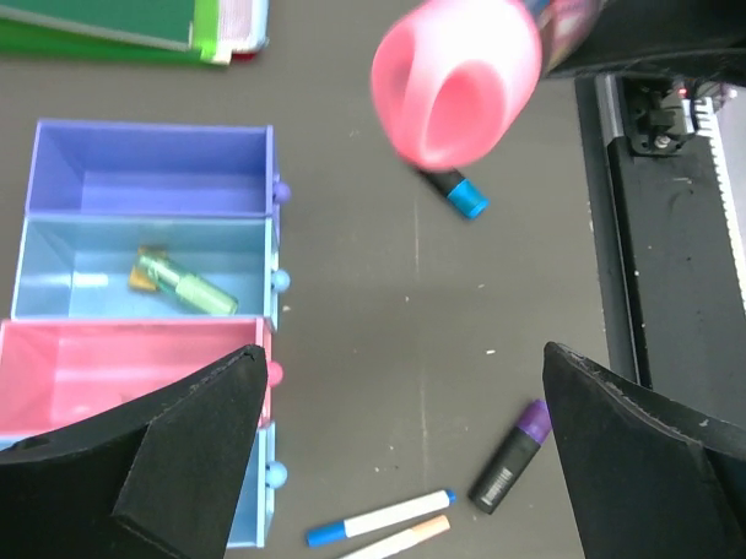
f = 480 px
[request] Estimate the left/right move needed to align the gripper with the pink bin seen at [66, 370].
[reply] Something like 26.2cm to the left.
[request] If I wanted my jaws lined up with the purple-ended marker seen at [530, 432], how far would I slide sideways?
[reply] That's 11.1cm to the right.
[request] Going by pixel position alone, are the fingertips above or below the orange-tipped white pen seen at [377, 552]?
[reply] In the camera image, the fingertips are above the orange-tipped white pen seen at [377, 552].
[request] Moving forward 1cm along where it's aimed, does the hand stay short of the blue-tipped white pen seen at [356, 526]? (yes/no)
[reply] Yes.
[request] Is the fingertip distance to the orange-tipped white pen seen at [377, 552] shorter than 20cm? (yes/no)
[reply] No.
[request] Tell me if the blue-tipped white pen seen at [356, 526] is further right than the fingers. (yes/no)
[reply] No.
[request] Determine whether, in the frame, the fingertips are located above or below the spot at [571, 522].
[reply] In the frame, the fingertips are above the spot at [571, 522].
